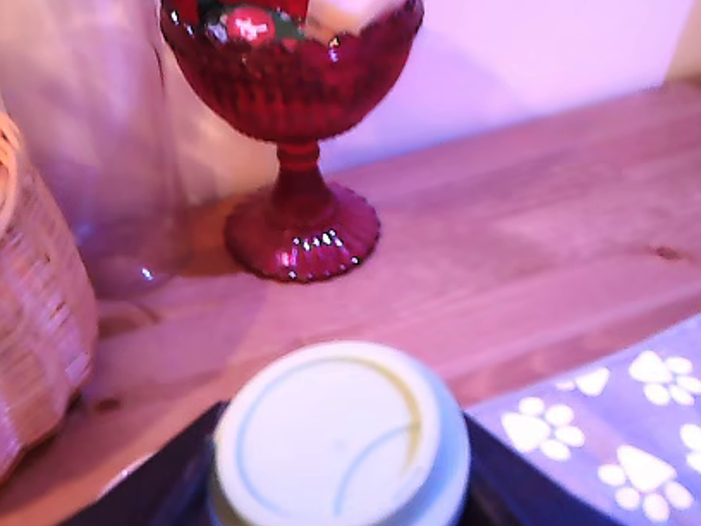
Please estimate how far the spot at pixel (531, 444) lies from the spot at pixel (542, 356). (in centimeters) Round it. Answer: 5cm.
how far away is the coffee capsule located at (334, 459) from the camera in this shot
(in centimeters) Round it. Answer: 10cm.
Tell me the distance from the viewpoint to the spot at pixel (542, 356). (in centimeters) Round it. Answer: 39cm.
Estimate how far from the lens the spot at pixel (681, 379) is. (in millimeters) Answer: 373mm.
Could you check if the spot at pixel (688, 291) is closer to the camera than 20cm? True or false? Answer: False.
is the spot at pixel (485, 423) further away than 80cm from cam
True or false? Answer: False.
